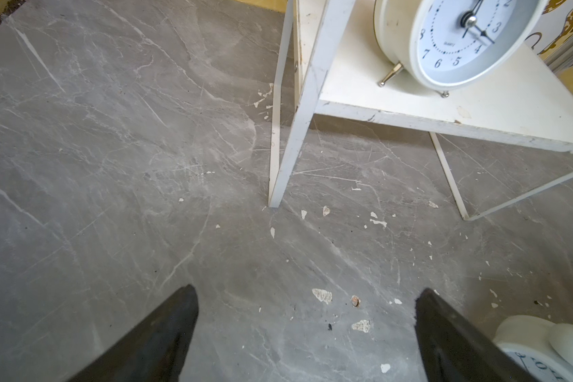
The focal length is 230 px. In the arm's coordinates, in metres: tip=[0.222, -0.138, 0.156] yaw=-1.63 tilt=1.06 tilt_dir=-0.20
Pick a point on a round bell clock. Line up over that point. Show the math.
Round bell clock: pixel (452, 23)
Where the gripper would land: (262, 315)
Offset right in the image ~ 0.076 m
Offset up in the image ~ 0.131 m
Image right, in the arm's axes = (cos(yaw), sin(yaw)) = (cos(-1.63), sin(-1.63)) = (-0.059, -0.998)
Image up, in the arm's axes = (-sin(yaw), cos(yaw)) = (0.998, -0.059)
Move = offset right * image right + offset up * image up = 0.076 * (-0.059, -0.998) + 0.131 * (0.998, -0.059) = (0.126, -0.084) m
New position = tip + move = (0.222, -0.138) + (0.126, -0.084) = (0.348, -0.222) m
Distance to move = sqrt(0.126**2 + (-0.084)**2) = 0.151 m
Already lined up (within 0.02 m)? 0.151 >= 0.02, so no
